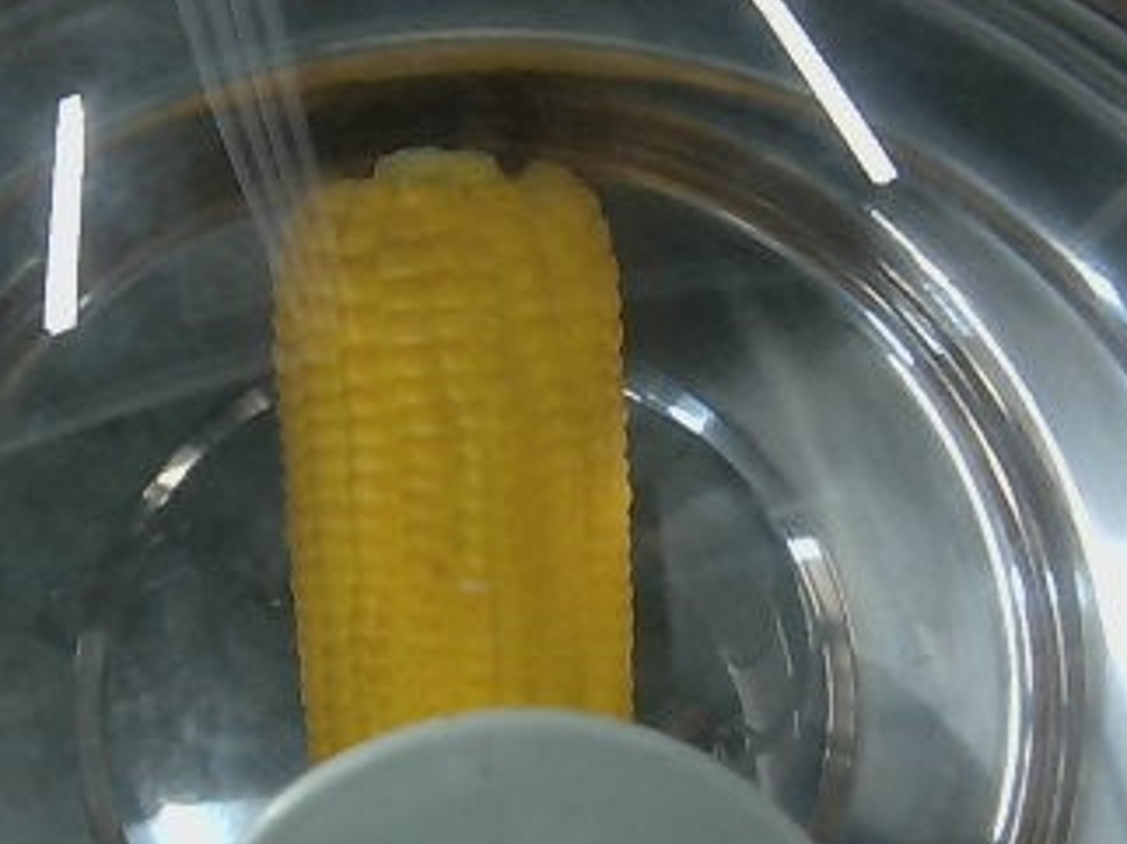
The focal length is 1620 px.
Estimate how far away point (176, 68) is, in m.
0.201
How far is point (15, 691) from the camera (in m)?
0.268
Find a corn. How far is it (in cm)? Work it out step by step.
Pixel: (449, 369)
Opposite edges: (286, 460), (625, 436)
Size in pixels = sqrt((625 - 286)^2 + (460 - 436)^2) = 340 px
Real size ≈ 4.9 cm
Distance = focal length * real size / size in pixels = 1620 * 4.9 / 340 = 23.3 cm
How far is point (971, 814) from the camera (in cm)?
27.4
